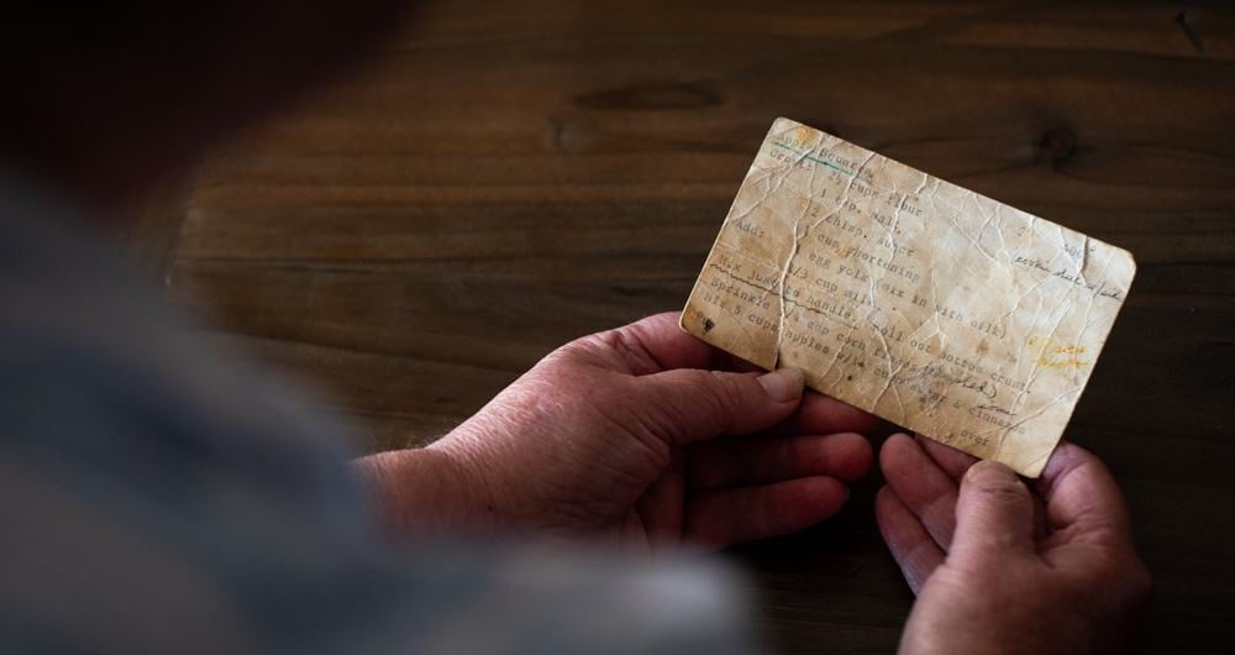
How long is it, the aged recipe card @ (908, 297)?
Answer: It's about 0.123 m long.
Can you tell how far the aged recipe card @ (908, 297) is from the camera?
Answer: I'd estimate 0.516 m.
